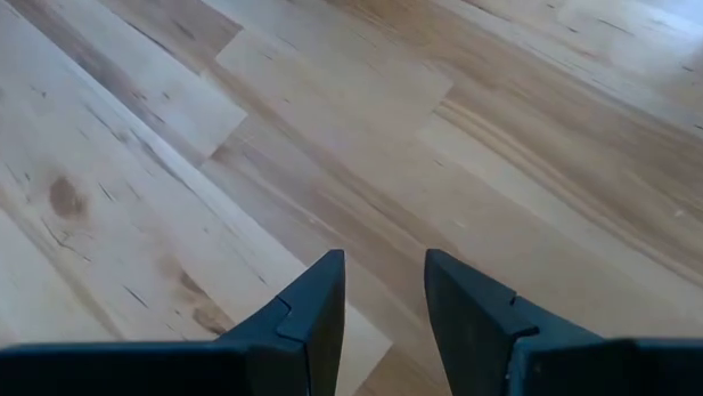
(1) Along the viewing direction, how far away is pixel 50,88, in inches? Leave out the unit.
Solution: 10.2
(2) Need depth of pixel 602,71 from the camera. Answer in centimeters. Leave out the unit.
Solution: 19.2
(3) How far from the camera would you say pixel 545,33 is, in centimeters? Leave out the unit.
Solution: 20.5
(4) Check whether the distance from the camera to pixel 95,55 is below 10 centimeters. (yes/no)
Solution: no
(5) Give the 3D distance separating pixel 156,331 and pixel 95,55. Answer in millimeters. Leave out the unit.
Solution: 200
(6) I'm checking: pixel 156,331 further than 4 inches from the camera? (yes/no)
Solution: yes
